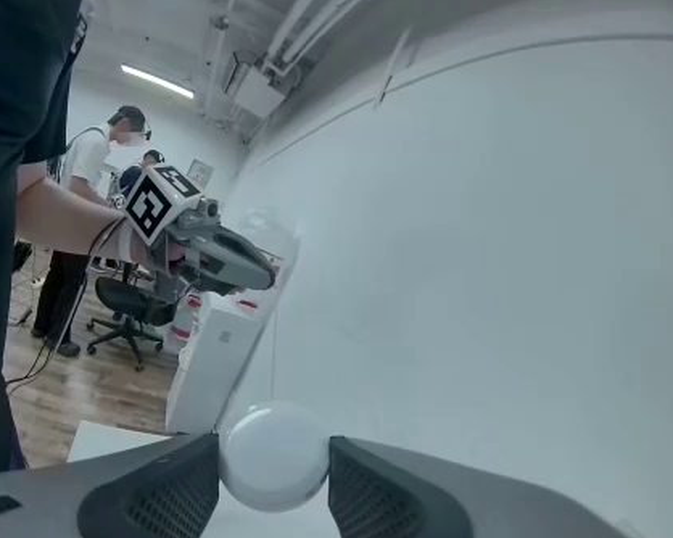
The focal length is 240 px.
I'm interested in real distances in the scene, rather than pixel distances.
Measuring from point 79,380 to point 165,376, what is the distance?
2.208 feet

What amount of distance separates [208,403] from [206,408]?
39 millimetres

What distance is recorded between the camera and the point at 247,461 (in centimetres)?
7.5

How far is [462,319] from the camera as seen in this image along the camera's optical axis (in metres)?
0.511

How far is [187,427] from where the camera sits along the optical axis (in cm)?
107.0

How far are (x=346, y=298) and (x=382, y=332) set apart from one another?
0.674 ft

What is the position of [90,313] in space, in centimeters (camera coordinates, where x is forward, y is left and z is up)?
(157.1, 229.0, -31.1)

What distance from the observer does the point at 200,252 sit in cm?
24.1

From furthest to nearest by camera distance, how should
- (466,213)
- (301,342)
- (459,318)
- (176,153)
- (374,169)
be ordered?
1. (176,153)
2. (374,169)
3. (301,342)
4. (466,213)
5. (459,318)

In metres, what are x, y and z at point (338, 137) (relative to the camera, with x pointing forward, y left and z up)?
(1.484, -0.037, 0.804)

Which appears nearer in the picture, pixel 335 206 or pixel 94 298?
pixel 335 206

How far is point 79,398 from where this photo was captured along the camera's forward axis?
793 mm

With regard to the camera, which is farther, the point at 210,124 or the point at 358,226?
the point at 210,124

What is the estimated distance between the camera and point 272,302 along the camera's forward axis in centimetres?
121.9

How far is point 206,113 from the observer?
446.1 centimetres

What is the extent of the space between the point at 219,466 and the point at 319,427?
0.047 m

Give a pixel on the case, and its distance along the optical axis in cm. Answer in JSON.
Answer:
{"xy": [274, 456], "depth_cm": 8.0}

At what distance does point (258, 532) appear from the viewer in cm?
24.9
